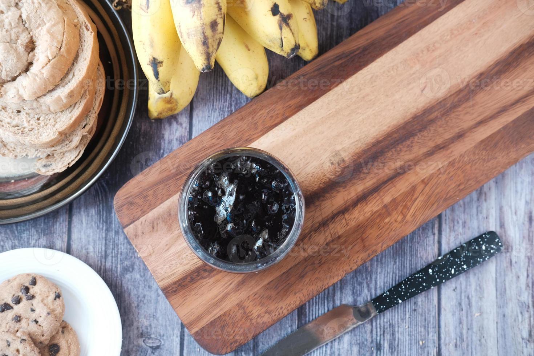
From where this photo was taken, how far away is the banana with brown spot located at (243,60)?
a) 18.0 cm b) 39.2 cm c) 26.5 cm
b
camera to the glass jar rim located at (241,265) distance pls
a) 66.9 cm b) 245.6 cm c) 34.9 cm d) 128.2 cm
c
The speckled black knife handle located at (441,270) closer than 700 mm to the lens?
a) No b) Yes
b
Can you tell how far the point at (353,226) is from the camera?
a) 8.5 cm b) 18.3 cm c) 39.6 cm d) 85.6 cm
c
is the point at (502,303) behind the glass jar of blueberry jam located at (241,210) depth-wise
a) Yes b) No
a
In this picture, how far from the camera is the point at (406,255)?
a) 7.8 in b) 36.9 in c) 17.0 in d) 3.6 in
c
